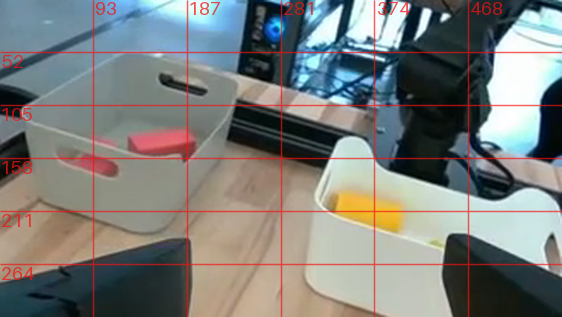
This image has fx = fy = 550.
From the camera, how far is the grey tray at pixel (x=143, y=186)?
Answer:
44.8cm
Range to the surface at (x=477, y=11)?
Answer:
54.0cm
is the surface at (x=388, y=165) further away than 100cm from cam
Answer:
no
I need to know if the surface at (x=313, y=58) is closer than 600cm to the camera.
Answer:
yes
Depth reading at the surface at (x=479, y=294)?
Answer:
9.1cm
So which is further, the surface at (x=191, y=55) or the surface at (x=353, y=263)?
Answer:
the surface at (x=191, y=55)
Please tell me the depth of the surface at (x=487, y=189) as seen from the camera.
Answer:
60.7cm
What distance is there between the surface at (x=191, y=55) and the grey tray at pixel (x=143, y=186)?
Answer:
283.2cm
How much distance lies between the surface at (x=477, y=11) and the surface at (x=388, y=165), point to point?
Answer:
18.2cm
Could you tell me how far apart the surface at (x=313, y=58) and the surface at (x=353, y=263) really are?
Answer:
252.5cm
